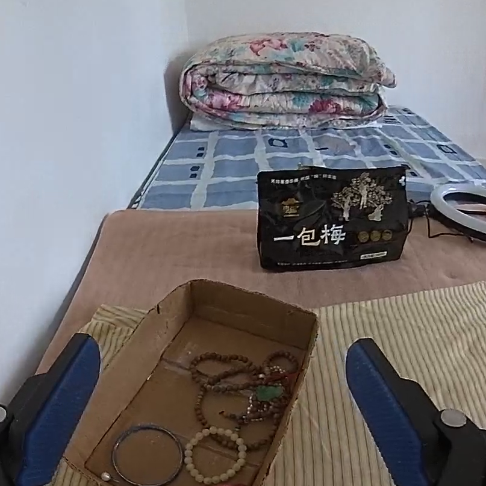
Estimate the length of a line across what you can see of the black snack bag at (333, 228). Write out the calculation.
True size ≈ 15.1 cm
Edge pixels: (330, 168), (335, 268)
Size in pixels = √((335 - 330)² + (268 - 168)²) = 100 px
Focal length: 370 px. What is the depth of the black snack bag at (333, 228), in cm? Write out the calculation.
Distance from the camera = focal length · true size / size in pixels = 370 · 15.1 / 100 = 55.9 cm
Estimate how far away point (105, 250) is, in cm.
61.9
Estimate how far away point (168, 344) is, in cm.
42.9
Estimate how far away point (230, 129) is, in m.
1.23
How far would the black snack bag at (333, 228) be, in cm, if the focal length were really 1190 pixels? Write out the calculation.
Distance from the camera = focal length · true size / size in pixels = 1190 · 15.1 / 100 = 179.7 cm
